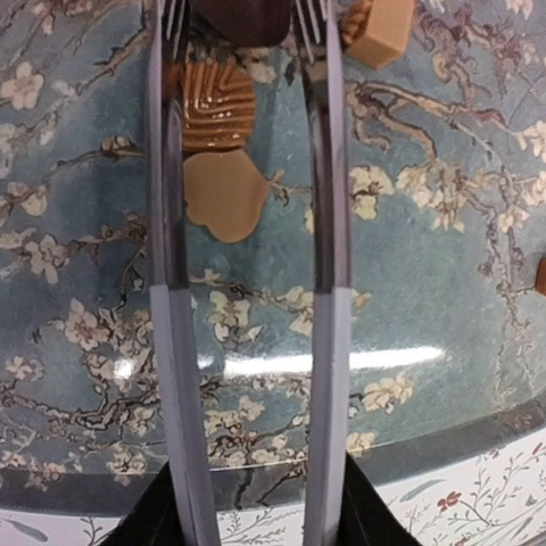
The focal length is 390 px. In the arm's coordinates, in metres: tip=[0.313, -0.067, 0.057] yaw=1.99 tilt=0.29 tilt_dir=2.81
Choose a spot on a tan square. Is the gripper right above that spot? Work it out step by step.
Tan square: pixel (381, 29)
Going straight down, the gripper lands at: (235, 377)
Error right in the image ≈ 0.043 m
Error up in the image ≈ 0.119 m
Image right, in the arm's axes = (cos(yaw), sin(yaw)) = (cos(1.99), sin(1.99)) = (-0.407, 0.913)
Image up, in the arm's axes = (-sin(yaw), cos(yaw)) = (-0.913, -0.407)
Move = error right × image right + error up × image up = 0.043 × (-0.407, 0.913) + 0.119 × (-0.913, -0.407) = (-0.126, -0.009) m
Goal = tip + move = (0.313, -0.067) + (-0.126, -0.009) = (0.187, -0.076) m
Length of the move = √((-0.126)² + (-0.009)²) = 0.126 m
Lined up (within 0.02 m)? 0.126 ≥ 0.02, so no
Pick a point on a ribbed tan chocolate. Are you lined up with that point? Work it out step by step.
Ribbed tan chocolate: pixel (216, 108)
Going straight down, the gripper lands at: (235, 377)
Error right in the image ≈ -0.005 m
Error up in the image ≈ 0.091 m
Image right, in the arm's axes = (cos(yaw), sin(yaw)) = (cos(1.99), sin(1.99)) = (-0.407, 0.913)
Image up, in the arm's axes = (-sin(yaw), cos(yaw)) = (-0.913, -0.407)
Move = error right × image right + error up × image up = -0.005 × (-0.407, 0.913) + 0.091 × (-0.913, -0.407) = (-0.081, -0.042) m
Goal = tip + move = (0.313, -0.067) + (-0.081, -0.042) = (0.232, -0.109) m
Length of the move = √((-0.081)² + (-0.042)²) = 0.091 m
Lined up (within 0.02 m)? 0.091 ≥ 0.02, so no
